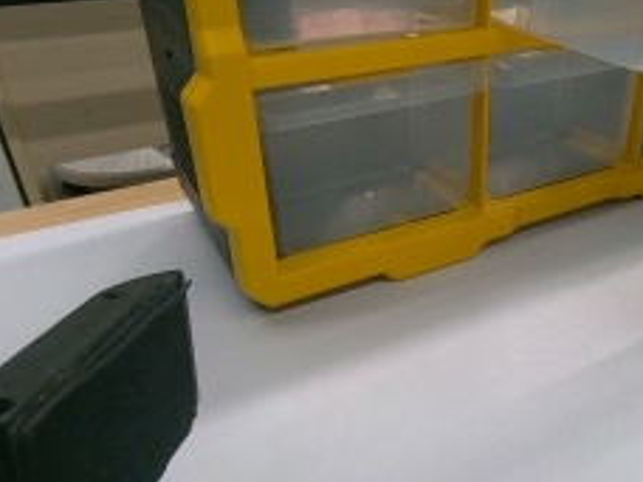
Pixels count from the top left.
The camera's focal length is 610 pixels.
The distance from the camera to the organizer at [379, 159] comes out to 30 cm.
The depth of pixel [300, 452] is 22 cm.
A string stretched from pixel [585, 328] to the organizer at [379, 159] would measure 13 cm.
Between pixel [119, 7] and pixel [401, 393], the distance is 127 cm.
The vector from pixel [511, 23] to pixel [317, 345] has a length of 17 cm.
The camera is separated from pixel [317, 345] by 28 cm.
